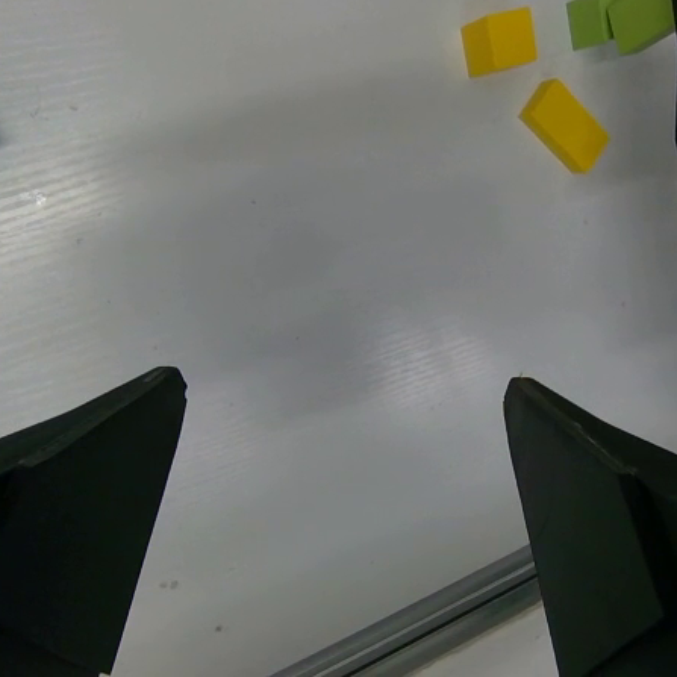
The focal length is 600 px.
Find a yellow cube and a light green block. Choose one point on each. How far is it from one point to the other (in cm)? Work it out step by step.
Yellow cube: pixel (555, 115), depth ≈ 32.0 cm
Light green block: pixel (592, 32), depth ≈ 31.1 cm
Gap in the image plane ≈ 4.5 cm
Depth gap = 32.0 − 31.1 = 0.9 cm
Total distance = √(gap in the image plane² + depth gap²) = √(4.5² + 0.9²) = 4.6 cm
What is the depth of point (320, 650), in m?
0.348
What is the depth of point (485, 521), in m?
0.373
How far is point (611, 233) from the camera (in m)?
0.362
